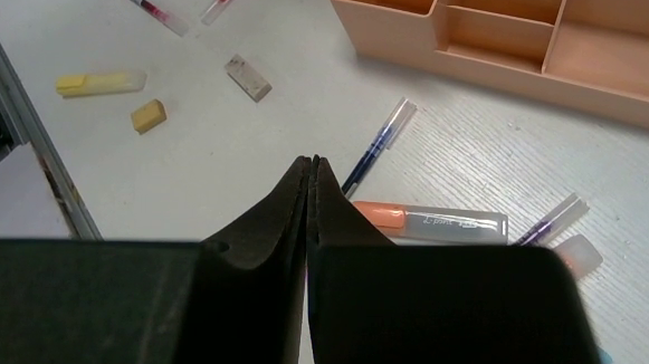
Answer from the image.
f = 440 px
If some code reports x(the blue pen at (x=406, y=107)) > x(the yellow eraser at (x=150, y=115)) for this photo, which way across the image, right or left, does its x-axis run?
(A) left (B) right
Answer:
(B)
From the viewpoint of someone standing in front of the camera but facing away from the lens, on which side, right or left, does the orange highlighter at (x=406, y=223) sit relative to the purple pen at (x=572, y=208)?
(A) right (B) left
Answer:
(B)
If the arm carries something sideways from the orange highlighter at (x=406, y=223) to the purple pen at (x=572, y=208), which direction does it move across the picture, right or left?
(A) left (B) right
Answer:
(B)
If a sheet were pulled sideways across the picture so it covered the blue pen at (x=406, y=107) before the grey eraser at (x=239, y=70), which side would it come from, left or right?
(A) left (B) right
Answer:
(B)
To centre the yellow eraser at (x=150, y=115) by extending the frame, which side should I extend, right or left?
(A) right (B) left
Answer:
(B)
On a round trip from its current spot to the grey eraser at (x=239, y=70) and back, does the gripper's return leg head left in the camera view?
(A) yes (B) no
Answer:
(B)
